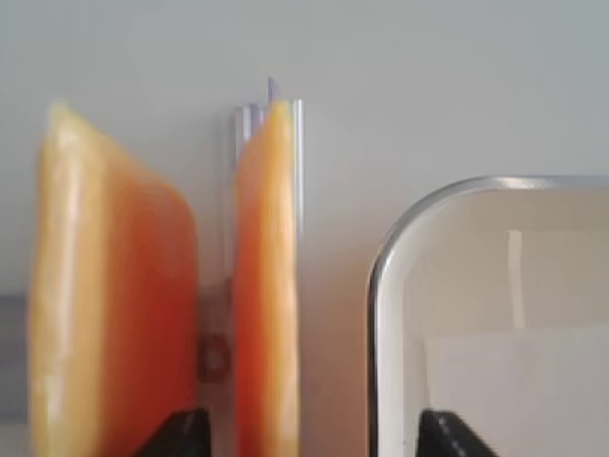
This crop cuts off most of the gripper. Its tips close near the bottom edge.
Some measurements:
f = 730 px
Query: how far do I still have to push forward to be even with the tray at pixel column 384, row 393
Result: about 60 mm
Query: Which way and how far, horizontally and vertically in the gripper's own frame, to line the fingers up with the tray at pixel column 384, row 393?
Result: 19 mm to the right, then 27 mm down
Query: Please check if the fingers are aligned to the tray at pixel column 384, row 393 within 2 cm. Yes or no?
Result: no
